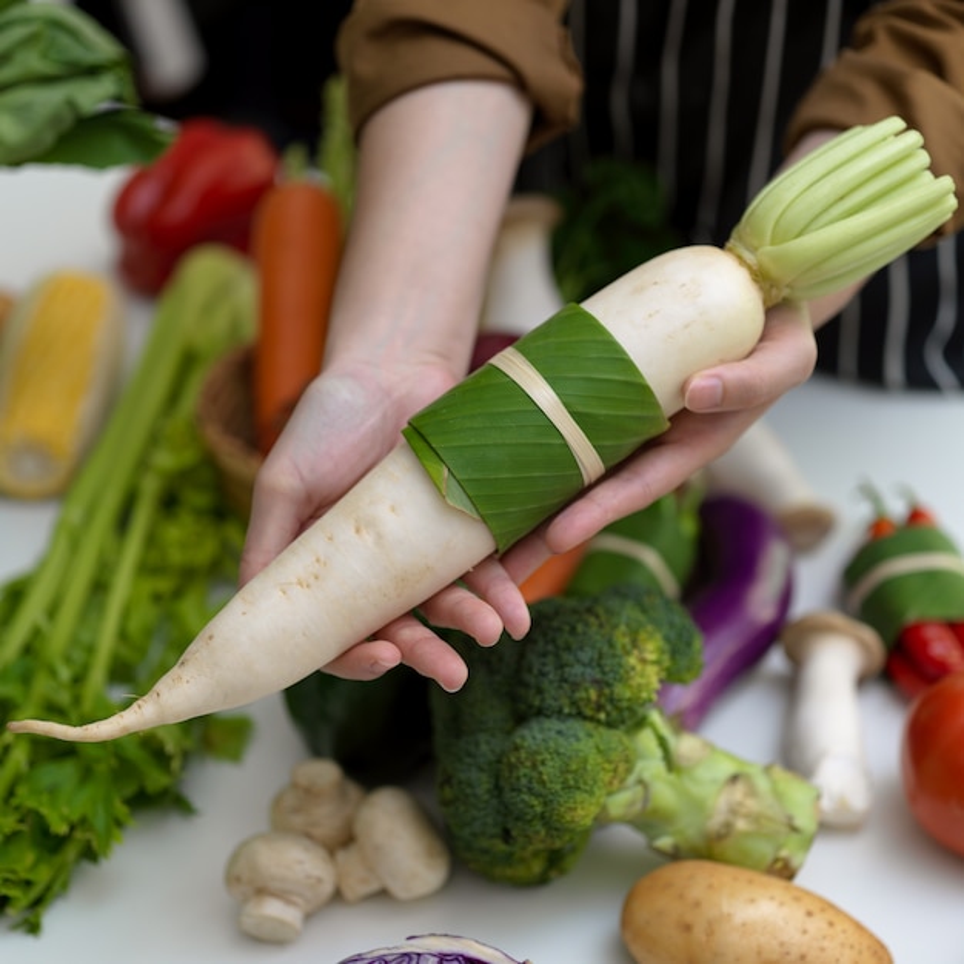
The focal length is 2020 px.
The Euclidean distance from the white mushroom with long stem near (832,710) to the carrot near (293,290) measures 37.5 cm.
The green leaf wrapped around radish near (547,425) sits 76.6 cm from the camera.
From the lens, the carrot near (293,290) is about 107.0 cm away.
